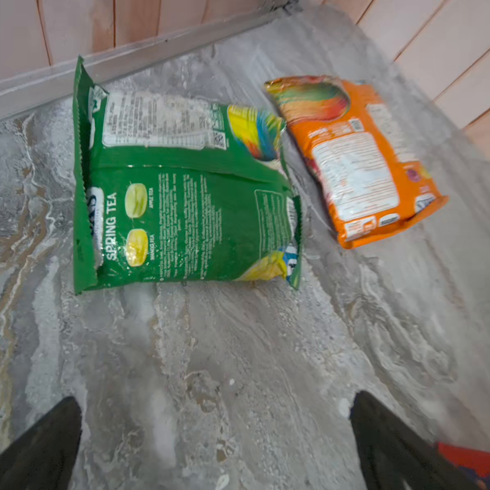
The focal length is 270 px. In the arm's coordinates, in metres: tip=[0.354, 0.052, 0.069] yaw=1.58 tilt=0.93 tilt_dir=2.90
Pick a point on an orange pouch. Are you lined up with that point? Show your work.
Orange pouch: pixel (357, 161)
Where the gripper would land, going straight down: (178, 402)
Gap right in the picture ≈ 0.130 m
Gap up in the picture ≈ 0.158 m
Picture right, in the arm's axes = (cos(yaw), sin(yaw)) = (cos(1.58), sin(1.58)) = (-0.009, 1.000)
Picture up, in the arm's axes = (-sin(yaw), cos(yaw)) = (-1.000, -0.009)
Move = gap right × picture right + gap up × picture up = 0.130 × (-0.009, 1.000) + 0.158 × (-1.000, -0.009) = (-0.159, 0.129) m
Target = tip + move = (0.354, 0.052) + (-0.159, 0.129) = (0.195, 0.181) m
Distance to move = √((-0.159)² + 0.129²) = 0.205 m
Lined up (within 0.02 m)? 0.205 ≥ 0.02, so no
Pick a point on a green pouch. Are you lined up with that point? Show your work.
Green pouch: pixel (183, 199)
Where the gripper would land, going straight down: (178, 402)
Gap right in the picture ≈ -0.008 m
Gap up in the picture ≈ 0.096 m
Picture right, in the arm's axes = (cos(yaw), sin(yaw)) = (cos(1.58), sin(1.58)) = (-0.009, 1.000)
Picture up, in the arm's axes = (-sin(yaw), cos(yaw)) = (-1.000, -0.009)
Move = gap right × picture right + gap up × picture up = -0.008 × (-0.009, 1.000) + 0.096 × (-1.000, -0.009) = (-0.096, -0.009) m
Target = tip + move = (0.354, 0.052) + (-0.096, -0.009) = (0.258, 0.043) m
Distance to move = √((-0.096)² + (-0.009)²) = 0.096 m
Lined up (within 0.02 m)? 0.096 ≥ 0.02, so no
